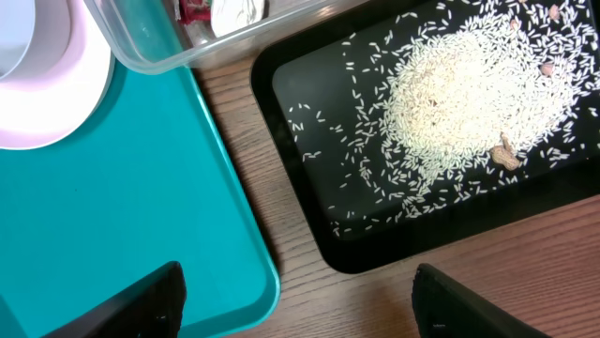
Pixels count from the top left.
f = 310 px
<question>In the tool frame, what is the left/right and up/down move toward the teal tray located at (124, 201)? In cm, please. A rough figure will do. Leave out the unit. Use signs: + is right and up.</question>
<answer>(-16, -7)</answer>
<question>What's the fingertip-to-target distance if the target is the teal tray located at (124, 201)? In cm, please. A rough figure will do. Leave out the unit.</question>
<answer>25</answer>
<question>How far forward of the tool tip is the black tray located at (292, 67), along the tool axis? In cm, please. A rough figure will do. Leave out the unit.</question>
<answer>19</answer>
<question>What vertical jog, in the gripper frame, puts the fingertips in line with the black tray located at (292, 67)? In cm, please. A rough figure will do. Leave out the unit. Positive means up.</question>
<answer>4</answer>
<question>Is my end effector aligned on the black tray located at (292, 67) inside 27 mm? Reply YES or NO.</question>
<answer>NO</answer>
